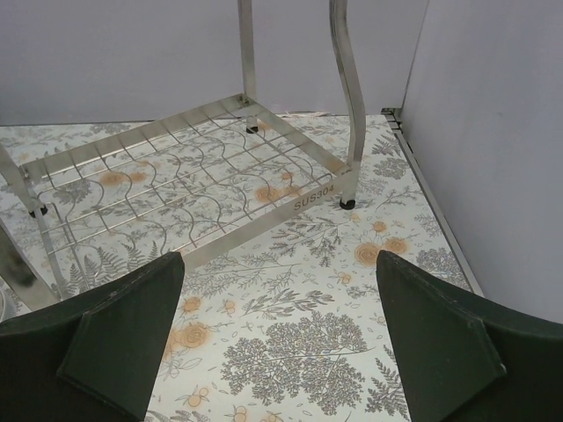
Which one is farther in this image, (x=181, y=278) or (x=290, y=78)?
(x=290, y=78)

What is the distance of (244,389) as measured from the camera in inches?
13.34

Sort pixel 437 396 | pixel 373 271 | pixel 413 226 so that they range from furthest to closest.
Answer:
pixel 413 226 > pixel 373 271 > pixel 437 396

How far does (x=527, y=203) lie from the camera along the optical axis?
377 mm

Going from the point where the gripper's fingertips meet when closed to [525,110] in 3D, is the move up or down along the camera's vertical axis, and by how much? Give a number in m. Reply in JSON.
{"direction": "up", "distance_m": 0.134}

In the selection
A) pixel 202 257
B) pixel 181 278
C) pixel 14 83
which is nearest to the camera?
pixel 181 278

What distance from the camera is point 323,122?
27.17 inches

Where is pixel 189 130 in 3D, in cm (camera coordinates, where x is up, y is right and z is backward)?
(16.4, -17.9, -67.2)

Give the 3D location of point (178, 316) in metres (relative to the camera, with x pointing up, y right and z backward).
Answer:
(-0.117, -0.119, -0.394)

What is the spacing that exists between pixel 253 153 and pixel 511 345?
0.578 meters

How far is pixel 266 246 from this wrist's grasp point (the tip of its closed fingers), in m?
0.318

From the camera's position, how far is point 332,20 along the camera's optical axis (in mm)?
369

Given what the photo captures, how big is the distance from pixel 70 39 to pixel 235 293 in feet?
1.799

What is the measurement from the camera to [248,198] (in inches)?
21.01

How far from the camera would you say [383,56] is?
0.660 meters

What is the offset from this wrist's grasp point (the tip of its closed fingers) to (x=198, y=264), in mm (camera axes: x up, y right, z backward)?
(-35, -90, -229)

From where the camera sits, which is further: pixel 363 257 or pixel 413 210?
pixel 413 210

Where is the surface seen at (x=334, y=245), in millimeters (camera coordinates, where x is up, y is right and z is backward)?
(-42, 71, -466)

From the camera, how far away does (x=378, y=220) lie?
1.636 ft

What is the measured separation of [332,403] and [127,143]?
46.7cm

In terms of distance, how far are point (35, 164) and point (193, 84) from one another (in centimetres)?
32.6

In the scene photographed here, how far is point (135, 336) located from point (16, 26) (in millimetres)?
725

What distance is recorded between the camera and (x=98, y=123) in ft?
2.289

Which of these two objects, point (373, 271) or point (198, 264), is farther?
point (373, 271)

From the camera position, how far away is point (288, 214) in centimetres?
42.7

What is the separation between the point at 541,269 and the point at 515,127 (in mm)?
162

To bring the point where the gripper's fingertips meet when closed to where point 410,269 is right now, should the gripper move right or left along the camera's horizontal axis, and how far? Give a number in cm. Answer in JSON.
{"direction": "right", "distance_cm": 4.5}
